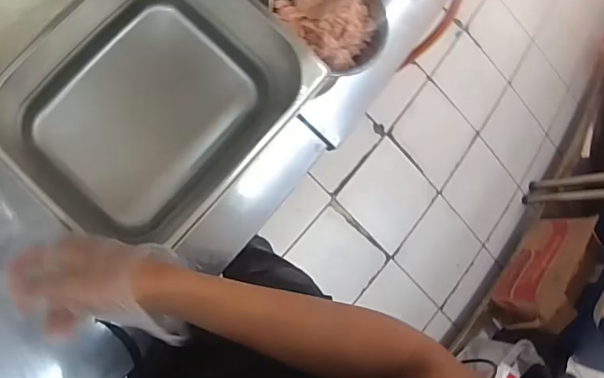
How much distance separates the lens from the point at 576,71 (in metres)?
1.866

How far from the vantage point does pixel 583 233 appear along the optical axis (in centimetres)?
144.3

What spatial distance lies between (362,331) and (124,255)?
205 millimetres

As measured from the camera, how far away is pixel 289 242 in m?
1.491

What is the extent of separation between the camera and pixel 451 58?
1.748 meters

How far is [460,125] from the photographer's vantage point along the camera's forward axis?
5.695 ft

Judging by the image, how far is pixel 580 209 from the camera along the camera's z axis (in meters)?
1.537

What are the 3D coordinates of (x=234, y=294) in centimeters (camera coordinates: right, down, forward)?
(-5.3, 8.6, 38.3)

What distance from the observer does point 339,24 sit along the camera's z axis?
619mm

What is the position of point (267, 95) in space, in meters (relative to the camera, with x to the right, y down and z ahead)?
(-0.044, -0.120, 0.613)

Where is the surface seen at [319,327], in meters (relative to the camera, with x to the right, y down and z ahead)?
(0.017, 0.114, 0.386)

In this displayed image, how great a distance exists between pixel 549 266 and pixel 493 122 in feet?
1.980

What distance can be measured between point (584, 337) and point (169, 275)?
1.571m

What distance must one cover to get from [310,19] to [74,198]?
385mm

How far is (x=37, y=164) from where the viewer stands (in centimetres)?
50.5

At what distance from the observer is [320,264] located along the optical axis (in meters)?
1.524
